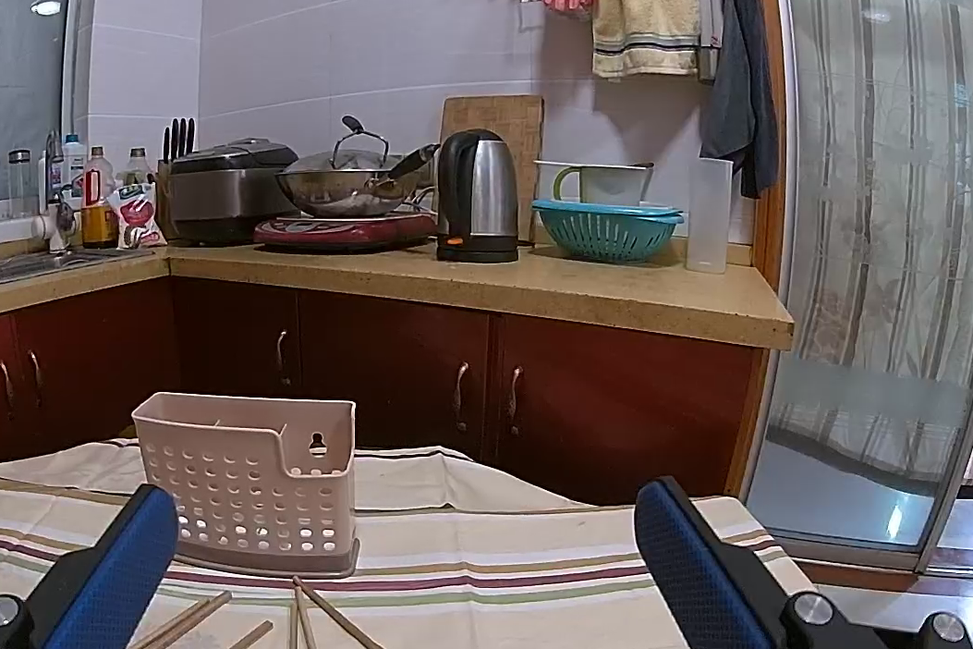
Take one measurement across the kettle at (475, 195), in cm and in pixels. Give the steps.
True size ≈ 14.0 cm
Opposite edges: (436, 195), (516, 195)
Size in the image = 516 − 436 = 80 px
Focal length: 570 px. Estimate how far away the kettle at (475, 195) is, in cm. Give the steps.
Distance from the camera = focal length × true size / size in the image = 570 × 14.0 / 80 = 99.8 cm
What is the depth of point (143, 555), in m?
0.09
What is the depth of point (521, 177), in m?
1.23
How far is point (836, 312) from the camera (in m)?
1.15
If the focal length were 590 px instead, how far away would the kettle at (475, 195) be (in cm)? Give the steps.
Distance from the camera = focal length × true size / size in the image = 590 × 14.0 / 80 = 103.2 cm
